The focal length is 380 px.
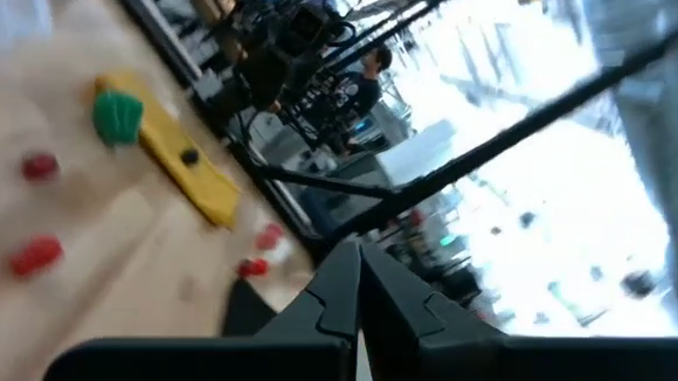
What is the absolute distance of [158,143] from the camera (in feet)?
1.498

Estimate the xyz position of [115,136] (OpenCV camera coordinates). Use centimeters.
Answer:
(-22.6, -5.5, 37.5)

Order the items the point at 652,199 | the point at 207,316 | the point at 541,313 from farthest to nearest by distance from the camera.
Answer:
the point at 541,313 → the point at 652,199 → the point at 207,316

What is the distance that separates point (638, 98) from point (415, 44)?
75.71 inches

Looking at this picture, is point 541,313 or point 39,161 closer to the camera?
point 39,161

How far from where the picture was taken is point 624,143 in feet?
8.839

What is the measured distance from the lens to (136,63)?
1.813ft

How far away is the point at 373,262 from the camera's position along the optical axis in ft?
0.296

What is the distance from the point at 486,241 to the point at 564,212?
30.45 inches

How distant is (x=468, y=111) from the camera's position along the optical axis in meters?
3.615

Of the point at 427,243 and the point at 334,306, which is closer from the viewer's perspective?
the point at 334,306

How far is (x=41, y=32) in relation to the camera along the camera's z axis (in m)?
0.236

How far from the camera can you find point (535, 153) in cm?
357.4

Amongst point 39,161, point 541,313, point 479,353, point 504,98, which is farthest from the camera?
point 541,313

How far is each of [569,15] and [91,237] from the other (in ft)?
11.289

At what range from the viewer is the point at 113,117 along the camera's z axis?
370 mm

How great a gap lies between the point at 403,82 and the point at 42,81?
11.863 feet

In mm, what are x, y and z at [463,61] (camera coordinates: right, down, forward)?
(1166, -1212, 3591)

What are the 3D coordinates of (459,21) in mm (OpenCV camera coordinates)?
(1118, -1563, 3539)

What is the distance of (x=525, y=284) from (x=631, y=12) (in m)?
2.588

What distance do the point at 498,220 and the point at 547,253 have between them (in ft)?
2.028

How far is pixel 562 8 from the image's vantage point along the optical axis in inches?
111.46
